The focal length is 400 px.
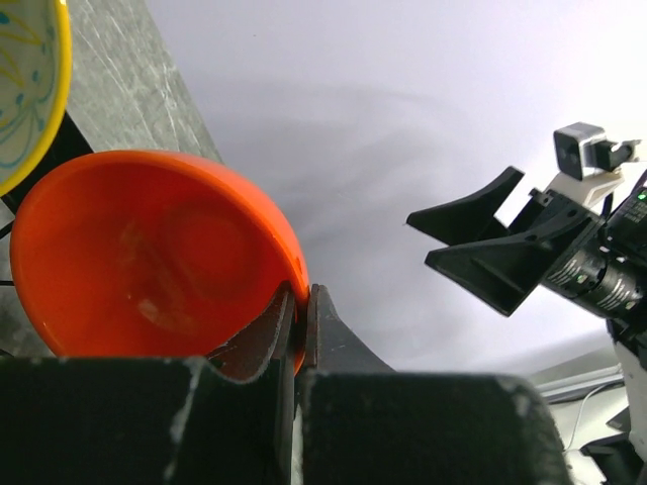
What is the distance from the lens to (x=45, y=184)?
0.127 meters

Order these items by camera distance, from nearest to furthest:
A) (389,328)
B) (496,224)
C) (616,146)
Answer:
(616,146)
(496,224)
(389,328)

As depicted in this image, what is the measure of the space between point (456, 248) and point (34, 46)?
0.927 feet

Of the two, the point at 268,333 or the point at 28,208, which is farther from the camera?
the point at 28,208

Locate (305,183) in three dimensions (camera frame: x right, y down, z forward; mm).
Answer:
(-25, -94, 605)

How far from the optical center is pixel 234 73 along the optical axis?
0.530 m

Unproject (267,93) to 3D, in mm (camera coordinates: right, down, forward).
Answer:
(-75, -209, 543)

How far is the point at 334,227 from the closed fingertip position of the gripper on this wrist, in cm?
49.6

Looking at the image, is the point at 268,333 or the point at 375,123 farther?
the point at 375,123

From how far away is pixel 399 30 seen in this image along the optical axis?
51.1 centimetres

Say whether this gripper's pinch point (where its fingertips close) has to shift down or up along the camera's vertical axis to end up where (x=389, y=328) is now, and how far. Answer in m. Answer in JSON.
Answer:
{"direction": "down", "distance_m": 0.141}

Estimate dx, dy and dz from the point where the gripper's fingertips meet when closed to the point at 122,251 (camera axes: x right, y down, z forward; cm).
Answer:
(-8.1, -1.5, 2.3)

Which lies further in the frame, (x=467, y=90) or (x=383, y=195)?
(x=383, y=195)

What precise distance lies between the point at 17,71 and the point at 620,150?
0.380 meters

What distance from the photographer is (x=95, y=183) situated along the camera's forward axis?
0.140 meters

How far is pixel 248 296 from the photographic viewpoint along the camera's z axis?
18.1 centimetres

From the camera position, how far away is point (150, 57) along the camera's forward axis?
16.77 inches

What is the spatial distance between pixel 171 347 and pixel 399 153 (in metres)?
0.484

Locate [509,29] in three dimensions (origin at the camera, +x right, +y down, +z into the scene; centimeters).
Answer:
(24.5, -28.2, 51.3)

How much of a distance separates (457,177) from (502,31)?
7.93 inches

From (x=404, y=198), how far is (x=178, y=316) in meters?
0.492

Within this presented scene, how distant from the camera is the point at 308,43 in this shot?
0.516 meters

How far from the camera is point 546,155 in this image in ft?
1.941

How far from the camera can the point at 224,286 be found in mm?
185

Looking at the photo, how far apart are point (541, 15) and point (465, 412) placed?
0.627m

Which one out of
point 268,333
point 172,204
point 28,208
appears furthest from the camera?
point 172,204

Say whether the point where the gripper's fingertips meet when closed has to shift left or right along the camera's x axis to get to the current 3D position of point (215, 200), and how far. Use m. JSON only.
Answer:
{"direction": "left", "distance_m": 0.038}
